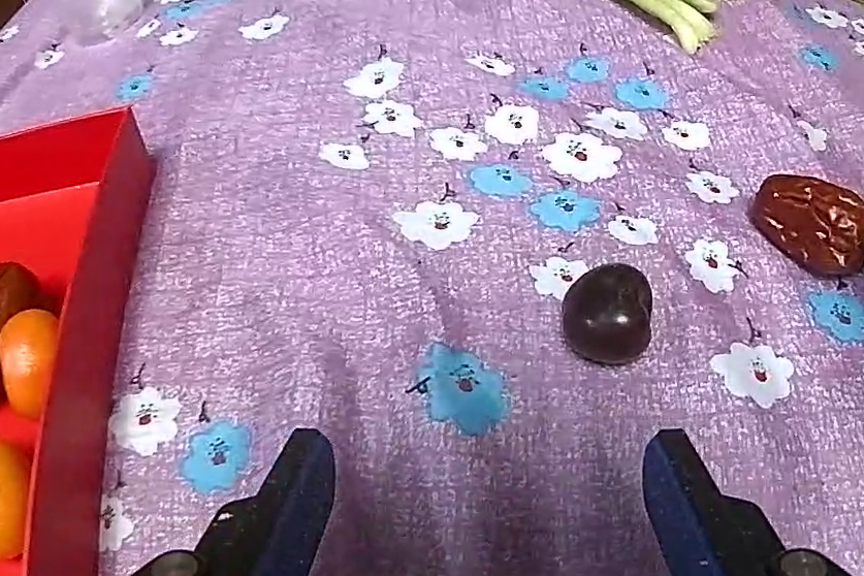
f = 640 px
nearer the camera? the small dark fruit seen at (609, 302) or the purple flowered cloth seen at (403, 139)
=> the small dark fruit
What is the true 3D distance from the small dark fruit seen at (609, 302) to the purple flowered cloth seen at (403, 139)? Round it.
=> roughly 12 centimetres
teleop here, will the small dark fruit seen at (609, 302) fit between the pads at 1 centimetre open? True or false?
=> false
